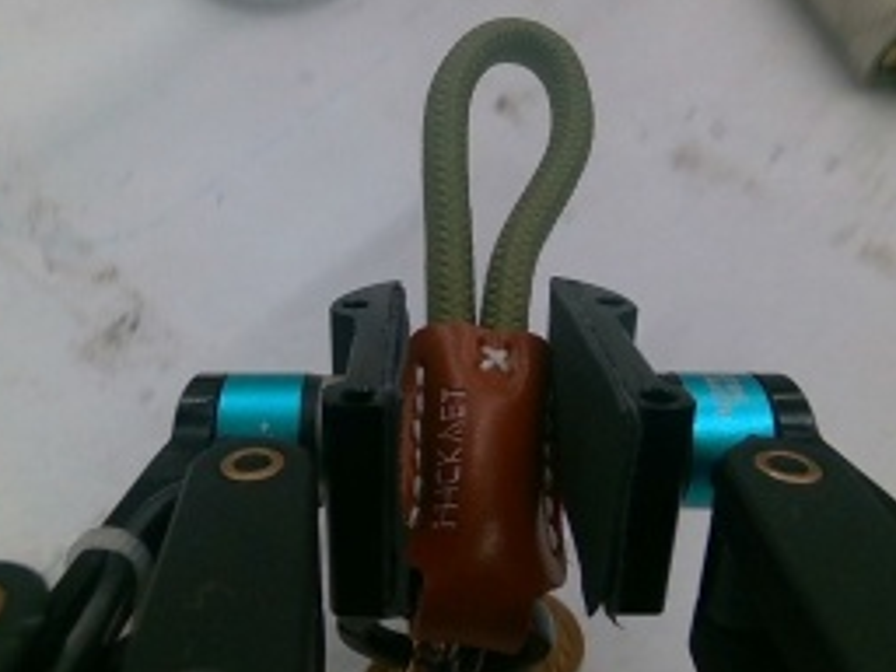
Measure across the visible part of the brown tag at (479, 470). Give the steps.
Real size ≈ 4.0 cm
Edges: (471, 326), (490, 647)
Size in the image = sqrt((490 - 471)^2 + (647 - 326)^2) = 322 px
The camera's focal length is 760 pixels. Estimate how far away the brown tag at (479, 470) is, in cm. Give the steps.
Distance = focal length * real size / size in the image = 760 * 4.0 / 322 = 9.4 cm
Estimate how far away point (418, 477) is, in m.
0.095
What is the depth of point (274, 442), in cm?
7.7
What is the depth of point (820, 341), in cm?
16.6
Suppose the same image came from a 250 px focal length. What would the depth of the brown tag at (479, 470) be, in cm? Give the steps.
Distance = focal length * real size / size in the image = 250 * 4.0 / 322 = 3.1 cm
